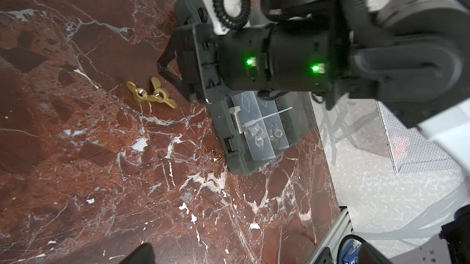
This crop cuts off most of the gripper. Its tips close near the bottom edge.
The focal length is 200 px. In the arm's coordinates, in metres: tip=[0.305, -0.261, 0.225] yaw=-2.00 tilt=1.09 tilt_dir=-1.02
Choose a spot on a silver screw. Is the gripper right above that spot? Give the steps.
Silver screw: pixel (236, 108)
Where the gripper would land: (117, 237)
Offset right in the picture ≈ 0.141 m
Offset up in the picture ≈ 0.199 m
Picture right, in the arm's axes = (cos(yaw), sin(yaw)) = (cos(-2.00), sin(-2.00)) = (-0.416, -0.909)
Picture up, in the arm's axes = (-sin(yaw), cos(yaw)) = (0.909, -0.416)
Move = offset right * picture right + offset up * picture up = 0.141 * (-0.416, -0.909) + 0.199 * (0.909, -0.416) = (0.122, -0.211) m
Target = tip + move = (0.305, -0.261) + (0.122, -0.211) = (0.427, -0.472) m
Distance to move = sqrt(0.122^2 + (-0.211)^2) = 0.244 m
Lined up (within 0.02 m)? 0.244 >= 0.02, so no
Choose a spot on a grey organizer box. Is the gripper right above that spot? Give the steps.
Grey organizer box: pixel (278, 131)
Where the gripper would land: (117, 237)
Offset right in the picture ≈ 0.244 m
Offset up in the picture ≈ 0.183 m
Picture right, in the arm's axes = (cos(yaw), sin(yaw)) = (cos(-2.00), sin(-2.00)) = (-0.416, -0.909)
Picture up, in the arm's axes = (-sin(yaw), cos(yaw)) = (0.909, -0.416)
Move = offset right * picture right + offset up * picture up = 0.244 * (-0.416, -0.909) + 0.183 * (0.909, -0.416) = (0.065, -0.298) m
Target = tip + move = (0.305, -0.261) + (0.065, -0.298) = (0.370, -0.559) m
Distance to move = sqrt(0.065^2 + (-0.298)^2) = 0.305 m
Lined up (within 0.02 m)? 0.305 >= 0.02, so no
